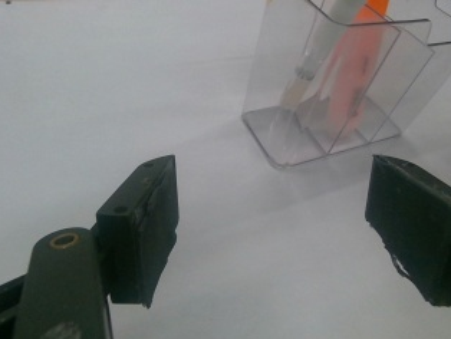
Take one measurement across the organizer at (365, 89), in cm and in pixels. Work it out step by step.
True span: about 13.1 cm
Opposite edges: (249, 83), (441, 83)
Apparent span = 441 - 249 = 192 px
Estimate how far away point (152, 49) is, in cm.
27.5
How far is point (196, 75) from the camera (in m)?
0.26
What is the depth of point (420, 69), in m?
0.19
